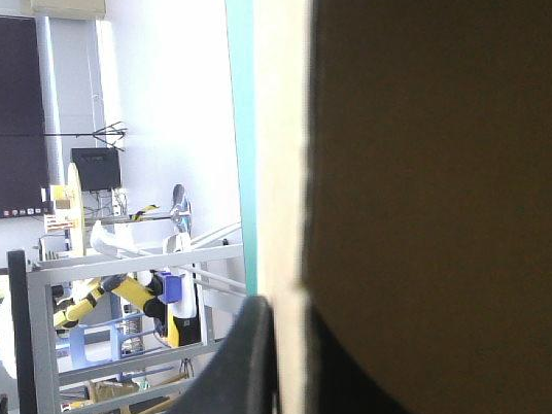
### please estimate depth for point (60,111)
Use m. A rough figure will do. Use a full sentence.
The estimated depth of point (60,111) from the camera is 5.3 meters.

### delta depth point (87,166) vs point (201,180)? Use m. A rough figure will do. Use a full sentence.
With point (201,180) set to zero depth, point (87,166) sits at 1.7 meters.

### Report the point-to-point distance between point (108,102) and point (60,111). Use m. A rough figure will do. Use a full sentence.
Point (108,102) and point (60,111) sit about 0.5 meters from each other.

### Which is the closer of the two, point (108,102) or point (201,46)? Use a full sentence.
In this photo, of point (108,102) and point (201,46), the one closer to the camera is point (201,46).

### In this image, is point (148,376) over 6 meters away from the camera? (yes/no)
no

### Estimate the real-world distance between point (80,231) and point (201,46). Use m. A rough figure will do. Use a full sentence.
The 3D distance between point (80,231) and point (201,46) comes to 1.5 meters.

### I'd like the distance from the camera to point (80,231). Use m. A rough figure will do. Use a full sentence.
The z-distance from the camera to point (80,231) is 3.4 meters.

